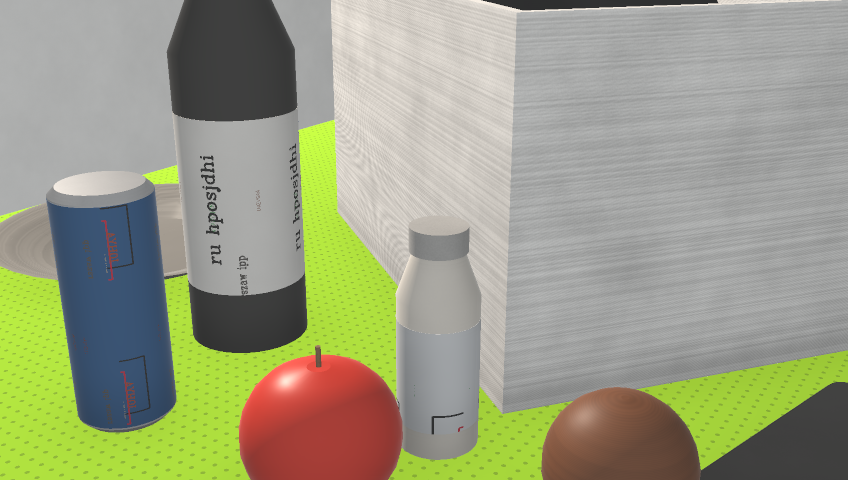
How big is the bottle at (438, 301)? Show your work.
True size ≈ 12.5 cm
Endpoints: (438, 216), (438, 459)
Size in pixels = 459 − 216 = 243 px
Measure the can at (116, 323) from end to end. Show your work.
True size ≈ 13.8 cm
Endpoints: (97, 172), (130, 430)
Size in pixels = √((130 − 97)² + (430 − 172)²) = 260 px
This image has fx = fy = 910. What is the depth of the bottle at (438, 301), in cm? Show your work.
Distance from the camera = focal length × true size / size in pixels = 910 × 12.5 / 243 = 46.8 cm
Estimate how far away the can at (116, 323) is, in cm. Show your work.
Distance from the camera = focal length × true size / size in pixels = 910 × 13.8 / 260 = 48.3 cm
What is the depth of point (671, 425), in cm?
38.6
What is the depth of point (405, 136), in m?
0.626
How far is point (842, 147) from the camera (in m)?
0.531
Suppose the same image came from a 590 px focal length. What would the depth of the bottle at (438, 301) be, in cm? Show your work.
Distance from the camera = focal length × true size / size in pixels = 590 × 12.5 / 243 = 30.3 cm
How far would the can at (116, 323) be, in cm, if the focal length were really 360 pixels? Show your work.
Distance from the camera = focal length × true size / size in pixels = 360 × 13.8 / 260 = 19.1 cm
